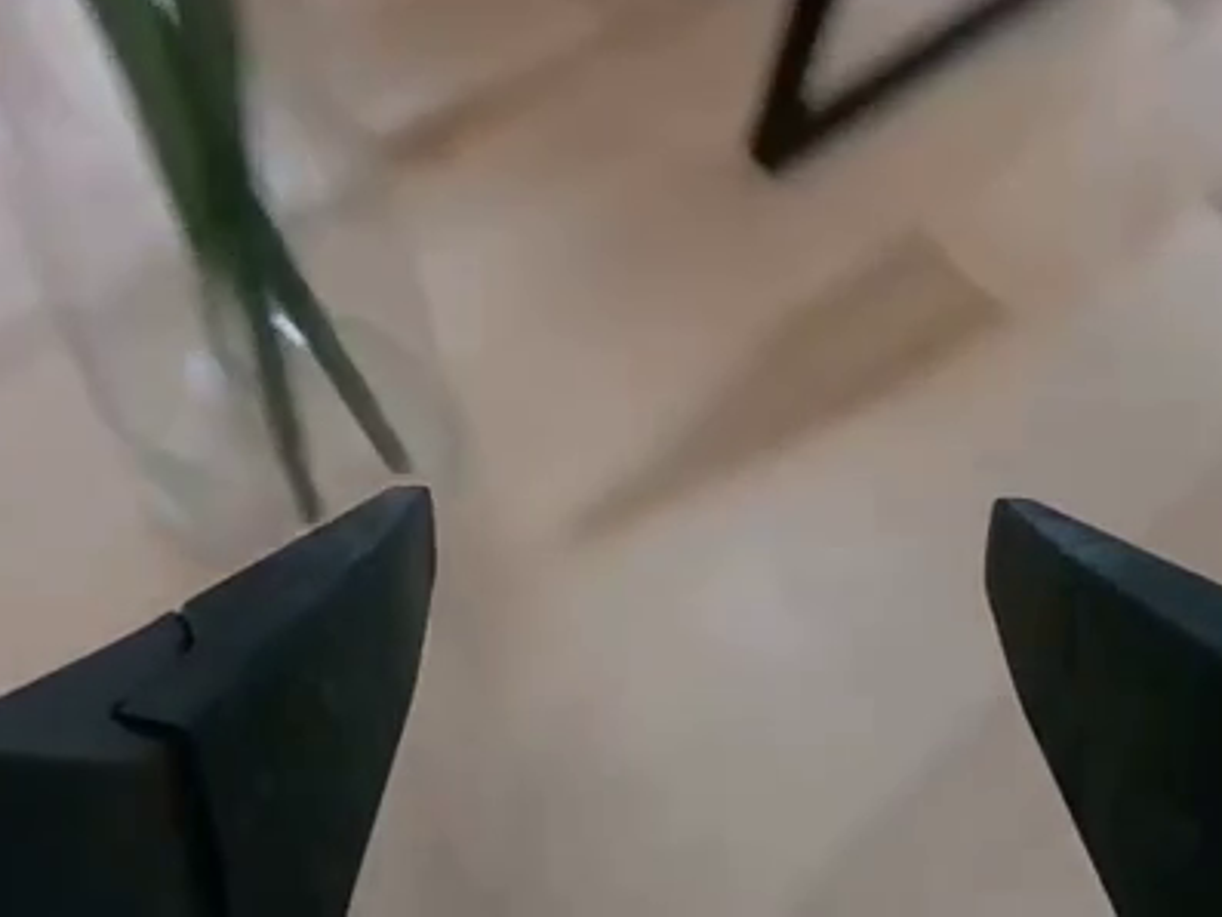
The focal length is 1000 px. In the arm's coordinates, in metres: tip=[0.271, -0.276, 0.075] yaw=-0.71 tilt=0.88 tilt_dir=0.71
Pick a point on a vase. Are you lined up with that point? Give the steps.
Vase: pixel (158, 333)
Going straight down, the gripper lands at: (621, 688)
Offset right in the image ~ -0.093 m
Offset up in the image ~ 0.067 m
Image right, in the arm's axes = (cos(yaw), sin(yaw)) = (cos(-0.71), sin(-0.71)) = (0.758, -0.652)
Image up, in the arm's axes = (-sin(yaw), cos(yaw)) = (0.652, 0.758)
Move = offset right * image right + offset up * image up = -0.093 * (0.758, -0.652) + 0.067 * (0.652, 0.758) = (-0.027, 0.111) m
Target = tip + move = (0.271, -0.276) + (-0.027, 0.111) = (0.244, -0.165) m
Distance to move = sqrt((-0.027)**2 + 0.111**2) = 0.114 m
Lined up (within 0.02 m)? 0.114 >= 0.02, so no
